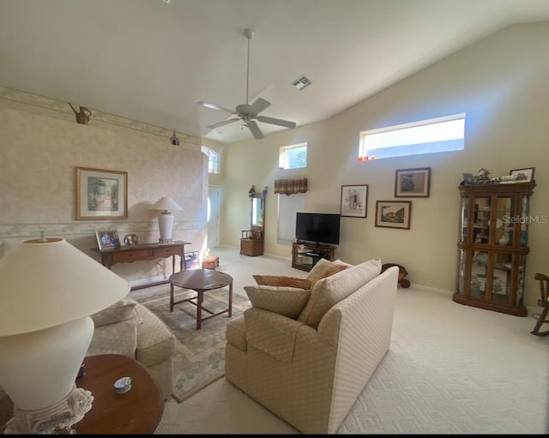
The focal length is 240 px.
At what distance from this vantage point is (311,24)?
9.61 feet

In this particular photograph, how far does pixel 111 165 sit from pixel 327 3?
3673 mm

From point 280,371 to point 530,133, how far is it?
457 cm

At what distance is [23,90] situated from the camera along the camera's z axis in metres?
3.37

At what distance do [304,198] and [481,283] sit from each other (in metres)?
3.64

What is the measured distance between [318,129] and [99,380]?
18.5 feet

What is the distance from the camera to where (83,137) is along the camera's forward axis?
342 centimetres

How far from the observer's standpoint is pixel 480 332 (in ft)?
8.95

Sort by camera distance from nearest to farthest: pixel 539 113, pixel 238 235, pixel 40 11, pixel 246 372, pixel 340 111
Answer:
1. pixel 246 372
2. pixel 40 11
3. pixel 539 113
4. pixel 340 111
5. pixel 238 235

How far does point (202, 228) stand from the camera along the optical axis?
5055 millimetres

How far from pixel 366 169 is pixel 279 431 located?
449 cm

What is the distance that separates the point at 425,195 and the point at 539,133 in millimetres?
1558

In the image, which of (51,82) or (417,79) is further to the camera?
(417,79)

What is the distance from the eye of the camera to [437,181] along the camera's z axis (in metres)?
4.04

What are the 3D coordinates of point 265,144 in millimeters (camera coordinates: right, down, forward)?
(-253, -2099, 6637)

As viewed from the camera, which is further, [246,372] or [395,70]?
[395,70]

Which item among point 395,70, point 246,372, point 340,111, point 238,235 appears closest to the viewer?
point 246,372

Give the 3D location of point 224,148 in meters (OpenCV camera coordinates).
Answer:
(-1.63, -2.28, 7.65)

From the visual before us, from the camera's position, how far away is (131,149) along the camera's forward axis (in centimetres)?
387

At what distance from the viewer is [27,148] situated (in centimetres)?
303

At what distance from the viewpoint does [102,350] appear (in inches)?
56.7

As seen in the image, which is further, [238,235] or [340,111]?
[238,235]

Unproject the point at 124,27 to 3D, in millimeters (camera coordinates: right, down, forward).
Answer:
(-1743, -2238, 2748)
